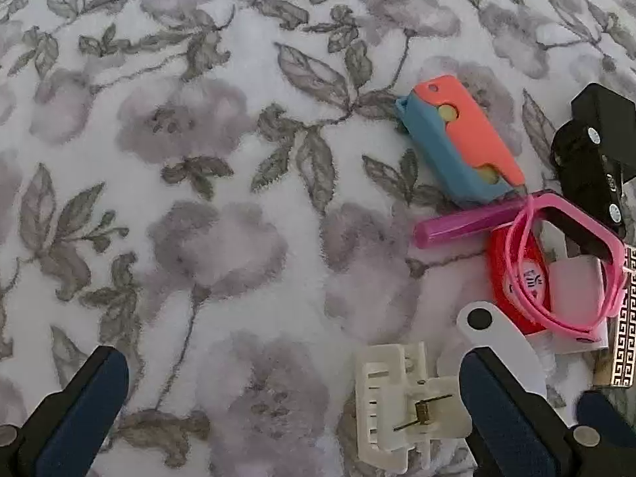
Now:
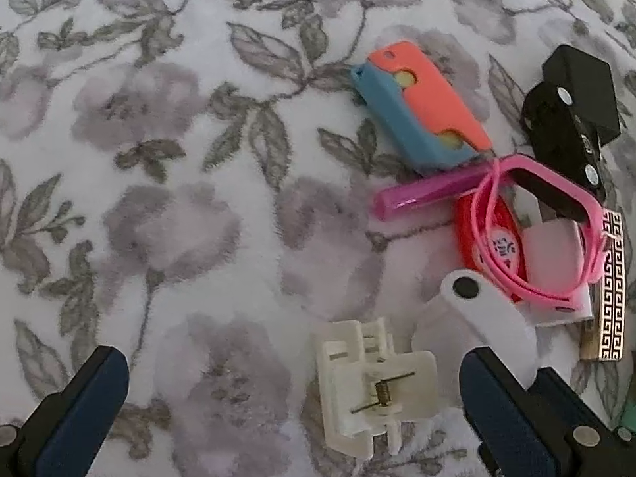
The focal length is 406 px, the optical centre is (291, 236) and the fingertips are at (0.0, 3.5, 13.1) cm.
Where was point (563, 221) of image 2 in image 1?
[588, 257]
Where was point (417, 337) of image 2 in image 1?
[441, 360]
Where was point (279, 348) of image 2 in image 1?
[320, 366]
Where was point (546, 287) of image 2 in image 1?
[568, 318]
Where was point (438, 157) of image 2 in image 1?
[476, 191]
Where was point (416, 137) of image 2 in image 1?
[457, 171]
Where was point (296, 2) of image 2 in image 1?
[341, 26]
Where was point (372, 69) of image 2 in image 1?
[417, 101]
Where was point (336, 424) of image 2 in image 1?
[372, 439]
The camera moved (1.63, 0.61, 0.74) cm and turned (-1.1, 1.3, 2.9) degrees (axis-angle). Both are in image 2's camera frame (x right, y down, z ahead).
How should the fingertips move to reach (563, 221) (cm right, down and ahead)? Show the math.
In image 1: (588, 257)
Lens distortion: too large to triangulate
Estimated depth ≈ 14.0 cm
Right of the camera ≈ 11.3 cm
Down from the camera ≈ -0.6 cm
Offset = (right, down, depth) - fingertips = (11.3, -0.6, 14.0) - (0.0, 3.5, 13.1) = (11.3, -4.1, 0.9) cm
Between the fingers? no
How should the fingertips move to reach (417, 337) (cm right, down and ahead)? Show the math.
In image 1: (441, 360)
Lens distortion: too large to triangulate
Estimated depth ≈ 14.0 cm
Right of the camera ≈ 4.6 cm
Down from the camera ≈ 3.7 cm
Offset = (right, down, depth) - fingertips = (4.6, 3.7, 14.0) - (0.0, 3.5, 13.1) = (4.6, 0.2, 0.9) cm
Between the fingers? maybe
